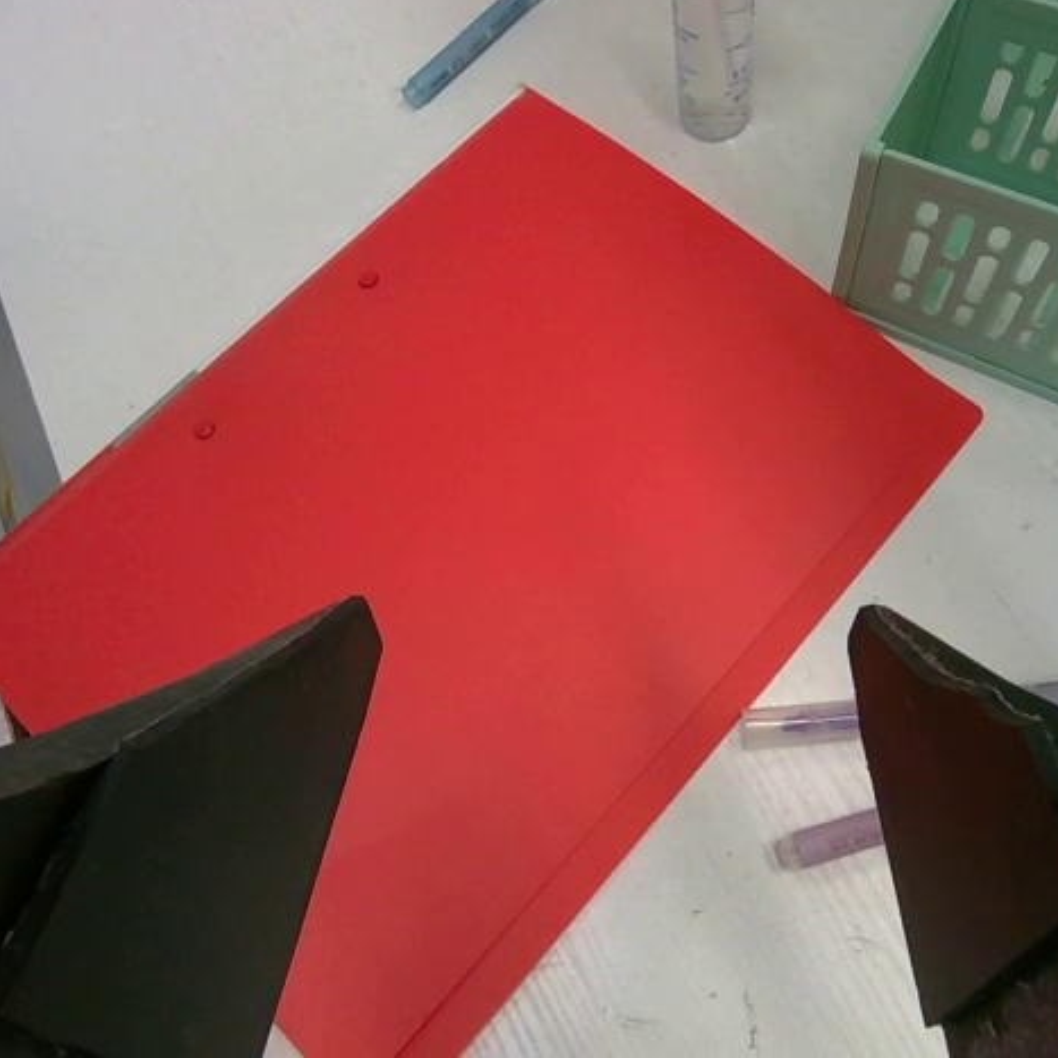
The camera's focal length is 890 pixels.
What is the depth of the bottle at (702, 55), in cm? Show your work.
Physical span ~ 2.9 cm
Opposite edges: (676, 55), (748, 55)
Span in pixels = 748 - 676 = 72 px
Depth = focal length * physical span / span in pixels = 890 * 2.9 / 72 = 35.8 cm
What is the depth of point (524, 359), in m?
0.344
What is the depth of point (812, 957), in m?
0.274
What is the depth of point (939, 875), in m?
0.108
